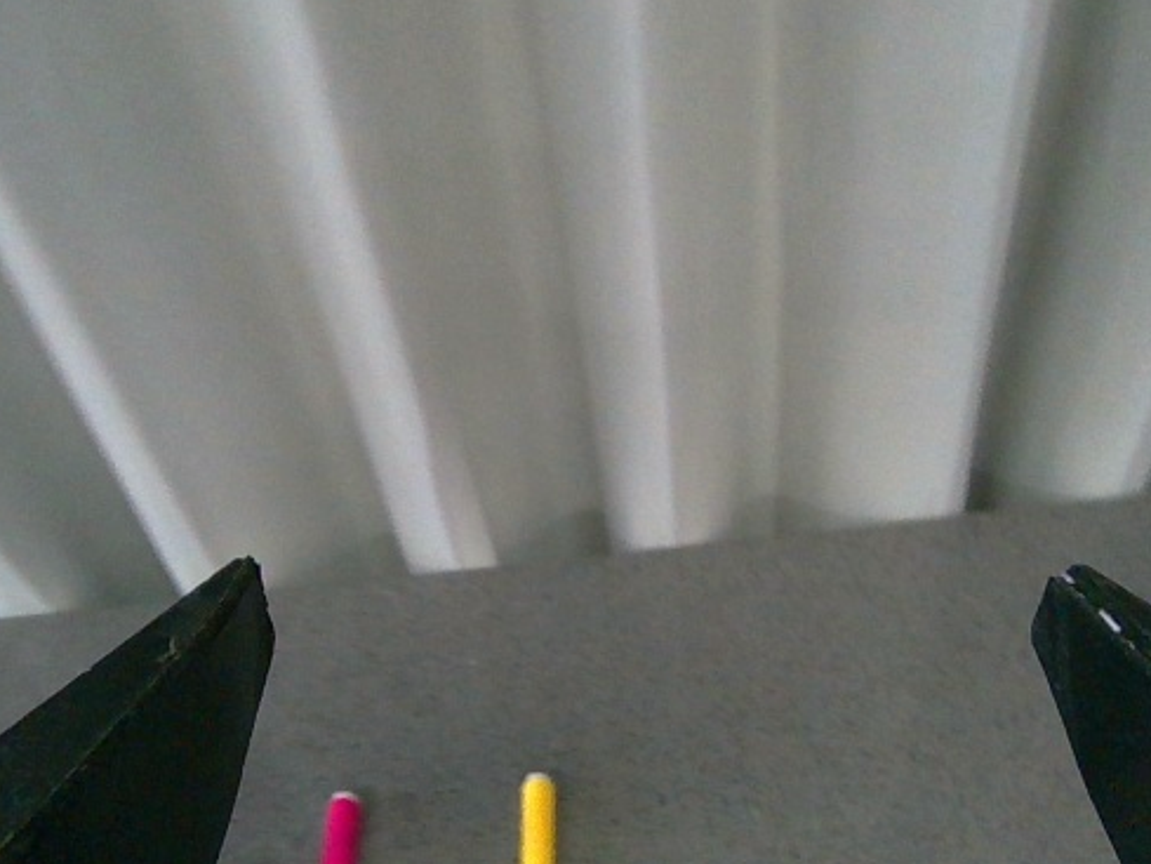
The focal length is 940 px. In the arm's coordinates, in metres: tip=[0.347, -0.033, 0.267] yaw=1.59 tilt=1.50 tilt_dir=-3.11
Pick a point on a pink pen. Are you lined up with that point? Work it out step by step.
Pink pen: pixel (340, 827)
Spot straight below the gripper: below the picture
Gap right in the picture ~ -0.176 m
Gap up in the picture ~ 0.195 m
Picture right, in the arm's axes = (cos(yaw), sin(yaw)) = (cos(1.59), sin(1.59)) = (-0.019, 1.000)
Picture up, in the arm's axes = (-sin(yaw), cos(yaw)) = (-1.000, -0.019)
Move = gap right * picture right + gap up * picture up = -0.176 * (-0.019, 1.000) + 0.195 * (-1.000, -0.019) = (-0.192, -0.180) m
Goal = tip + move = (0.347, -0.033) + (-0.192, -0.180) = (0.155, -0.213) m
Distance to move = sqrt((-0.192)**2 + (-0.180)**2) = 0.263 m
Lined up (within 0.02 m)? 0.263 >= 0.02, so no
